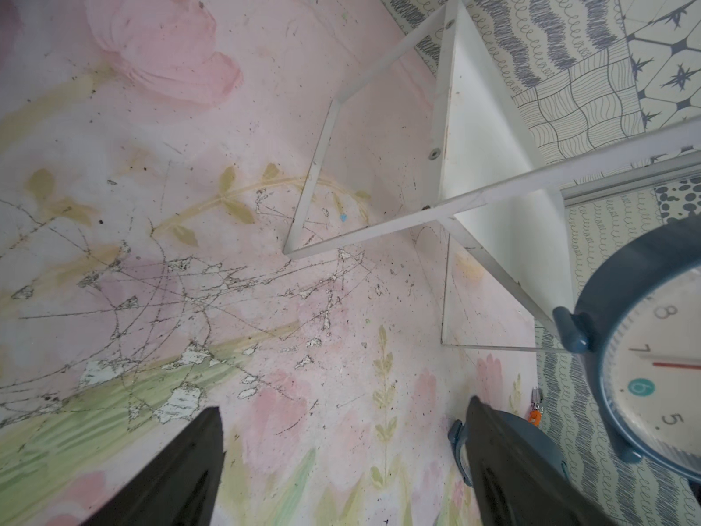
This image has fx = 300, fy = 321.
The approach-axis offset between the TCP and the blue clock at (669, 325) is 4.5 centimeters.
The left-right offset of the blue clock with respect to the end effector is 14.8 centimeters right.
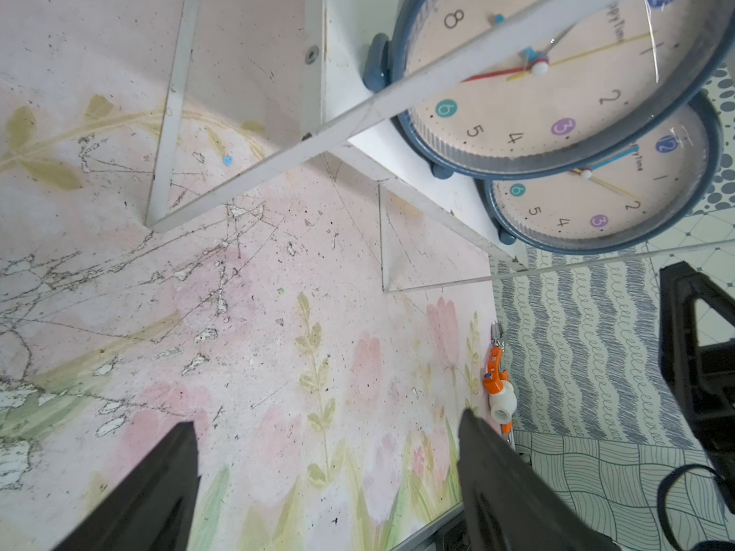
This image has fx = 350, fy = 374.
The approach-axis offset between the TCP and the blue clock at (553, 110) is 11.1 centimeters.
The left-right offset of the blue clock at (553, 110) with respect to the end effector is 10.5 centimeters right.
